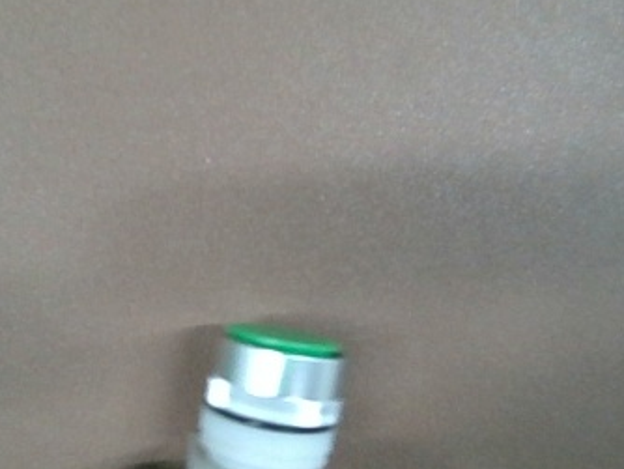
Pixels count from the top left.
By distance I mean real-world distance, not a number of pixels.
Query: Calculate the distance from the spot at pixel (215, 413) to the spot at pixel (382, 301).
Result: 5.3 cm
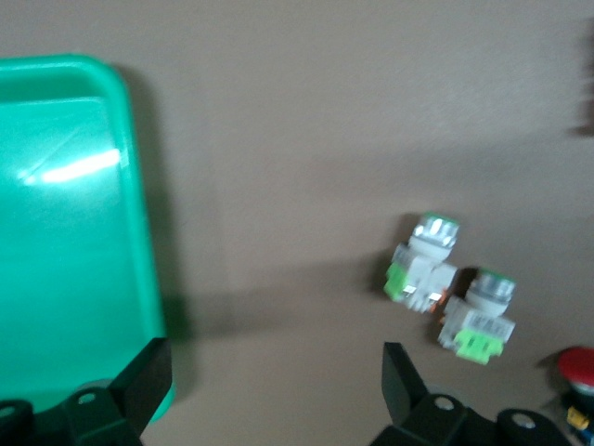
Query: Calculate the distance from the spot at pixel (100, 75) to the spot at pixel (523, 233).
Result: 30.8 cm
